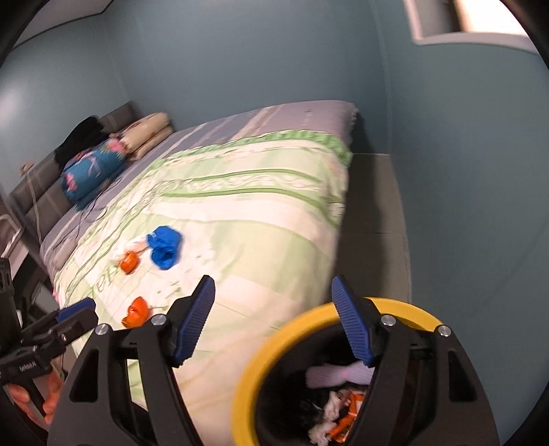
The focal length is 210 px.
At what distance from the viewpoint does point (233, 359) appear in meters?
0.236

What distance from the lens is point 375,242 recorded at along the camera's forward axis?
923 millimetres

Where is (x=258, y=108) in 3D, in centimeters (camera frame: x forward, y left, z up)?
(157.2, 13.9, 95.6)

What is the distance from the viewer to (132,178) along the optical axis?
1165 mm

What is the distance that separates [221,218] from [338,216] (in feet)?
0.905

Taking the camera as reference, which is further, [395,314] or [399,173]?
[399,173]

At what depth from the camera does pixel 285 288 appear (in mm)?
319

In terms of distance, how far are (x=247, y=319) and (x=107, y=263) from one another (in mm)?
516

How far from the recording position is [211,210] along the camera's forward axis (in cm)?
51.2

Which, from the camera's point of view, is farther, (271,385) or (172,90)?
(172,90)

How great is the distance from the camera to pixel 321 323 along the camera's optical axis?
0.225 meters

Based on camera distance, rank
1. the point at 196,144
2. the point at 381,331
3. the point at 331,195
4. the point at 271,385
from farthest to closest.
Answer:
1. the point at 196,144
2. the point at 331,195
3. the point at 271,385
4. the point at 381,331

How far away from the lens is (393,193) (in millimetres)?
1132

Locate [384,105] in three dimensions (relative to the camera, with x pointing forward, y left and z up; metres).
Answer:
(1.209, -0.795, 0.851)

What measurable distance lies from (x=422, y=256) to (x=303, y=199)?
1.720 ft

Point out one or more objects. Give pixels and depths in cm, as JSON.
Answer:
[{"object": "yellow-rimmed black bin", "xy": [261, 360], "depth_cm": 20.3}, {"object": "green-and-white patterned bedspread", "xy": [261, 220], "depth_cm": 41.3}, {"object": "small orange crumpled wrapper", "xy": [129, 262], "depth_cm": 42.4}, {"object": "crumpled blue plastic wrapper", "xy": [165, 250], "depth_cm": 40.8}]

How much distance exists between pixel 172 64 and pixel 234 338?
222.3cm

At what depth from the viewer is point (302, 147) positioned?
621 mm
